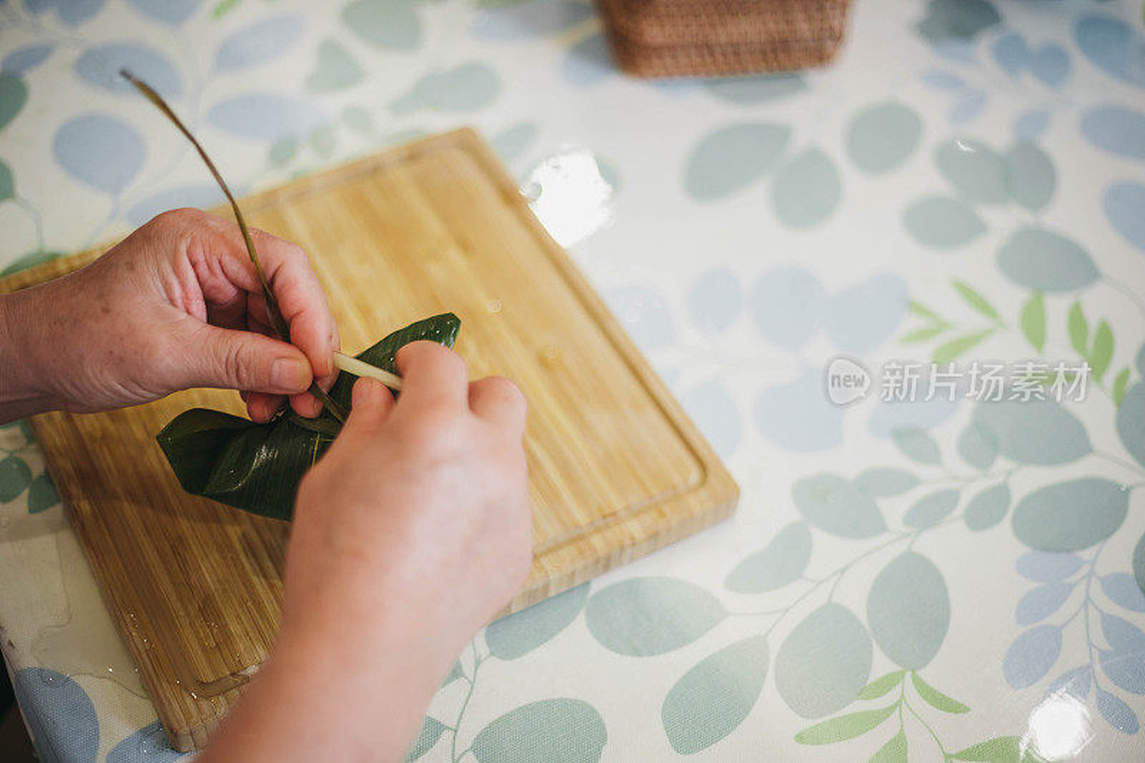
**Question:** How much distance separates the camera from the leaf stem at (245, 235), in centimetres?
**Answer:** Its depth is about 57.8 centimetres.

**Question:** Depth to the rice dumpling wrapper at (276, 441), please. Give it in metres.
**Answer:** It's about 0.602 metres away.

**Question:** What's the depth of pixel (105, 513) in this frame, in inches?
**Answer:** I'd estimate 24.7 inches.

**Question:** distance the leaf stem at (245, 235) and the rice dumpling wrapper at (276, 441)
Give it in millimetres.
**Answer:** The distance is about 99 millimetres.

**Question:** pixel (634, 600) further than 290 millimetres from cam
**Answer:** yes

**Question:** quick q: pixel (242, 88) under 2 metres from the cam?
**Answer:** yes

